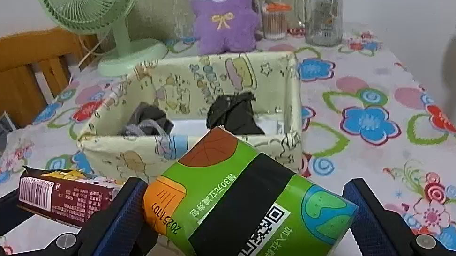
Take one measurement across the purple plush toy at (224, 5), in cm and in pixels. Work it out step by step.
Physical size ≈ 12.4 cm
Edge pixels: (192, 8), (251, 4)
Size in the image = √((251 - 192)² + (8 - 4)²) = 59 px
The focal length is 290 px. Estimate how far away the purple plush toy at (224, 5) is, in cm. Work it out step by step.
Depth = focal length · physical size / size in the image = 290 · 12.4 / 59 = 60.9 cm
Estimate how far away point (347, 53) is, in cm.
53.4
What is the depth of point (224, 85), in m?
0.348
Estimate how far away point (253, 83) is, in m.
0.339
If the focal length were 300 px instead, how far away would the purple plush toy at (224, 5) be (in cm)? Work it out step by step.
Depth = focal length · physical size / size in the image = 300 · 12.4 / 59 = 63.1 cm
